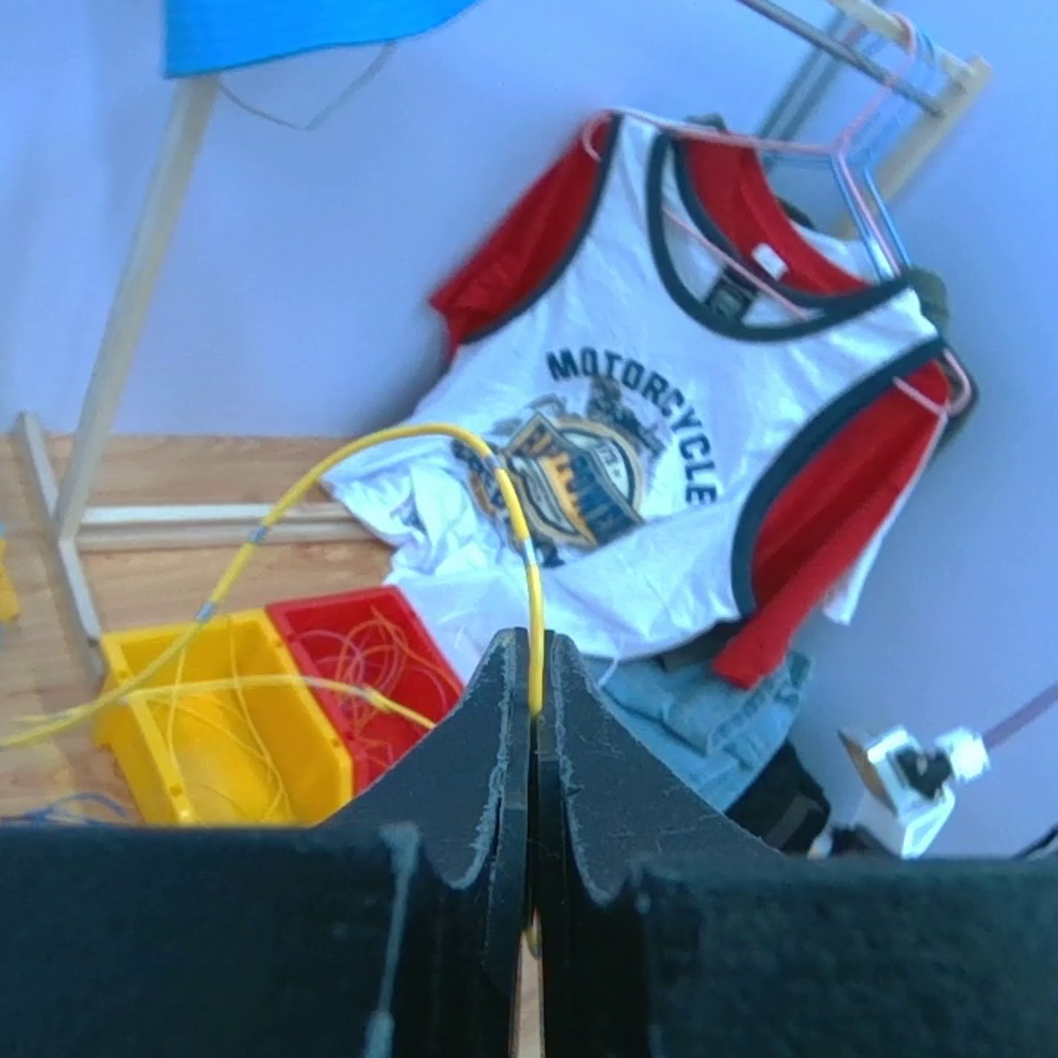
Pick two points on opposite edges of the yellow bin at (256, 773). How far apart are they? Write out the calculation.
Real size ≈ 12.8 cm
Edge pixels: (134, 799), (310, 695)
Size in pixels = √((310 - 134)² + (799 - 695)²) = 204 px
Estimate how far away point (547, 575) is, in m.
0.903
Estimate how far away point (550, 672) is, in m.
0.124
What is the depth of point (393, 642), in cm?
75.6
